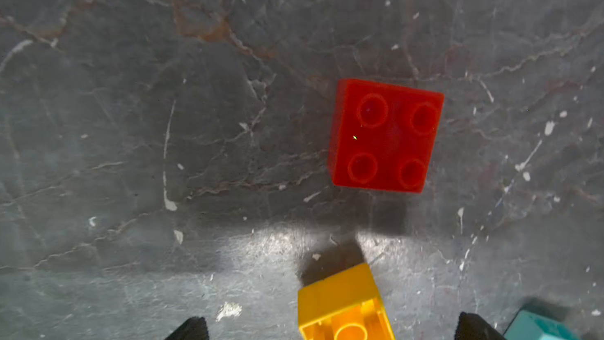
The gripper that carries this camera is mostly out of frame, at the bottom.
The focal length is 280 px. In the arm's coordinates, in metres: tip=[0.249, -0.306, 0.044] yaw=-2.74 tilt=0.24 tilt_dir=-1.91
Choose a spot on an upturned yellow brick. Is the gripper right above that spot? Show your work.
Upturned yellow brick: pixel (347, 327)
Where the gripper would land: (329, 314)
Offset right in the image ≈ 0.007 m
Offset up in the image ≈ -0.009 m
Image right, in the arm's axes = (cos(yaw), sin(yaw)) = (cos(-2.74), sin(-2.74)) = (-0.920, -0.391)
Image up, in the arm's axes = (-sin(yaw), cos(yaw)) = (0.391, -0.920)
Move = offset right · image right + offset up · image up = 0.007 · (-0.920, -0.391) + (-0.009) · (0.391, -0.920) = (-0.010, 0.006) m
New position = tip + move = (0.249, -0.306) + (-0.010, 0.006) = (0.239, -0.300) m
Length of the move = √((-0.010)² + 0.006²) = 0.012 m
Lined up (within 0.02 m)? 0.012 < 0.02, so yes
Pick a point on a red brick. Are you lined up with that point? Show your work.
Red brick: pixel (385, 135)
Where the gripper would land: (329, 314)
Offset right in the image ≈ 0.017 m
Offset up in the image ≈ 0.063 m
Image right, in the arm's axes = (cos(yaw), sin(yaw)) = (cos(-2.74), sin(-2.74)) = (-0.920, -0.391)
Image up, in the arm's axes = (-sin(yaw), cos(yaw)) = (0.391, -0.920)
Move = offset right · image right + offset up · image up = 0.017 · (-0.920, -0.391) + 0.063 · (0.391, -0.920) = (0.009, -0.065) m
New position = tip + move = (0.249, -0.306) + (0.009, -0.065) = (0.258, -0.371) m
Length of the move = √(0.009² + (-0.065)²) = 0.066 m
Lined up (within 0.02 m)? 0.066 ≥ 0.02, so no
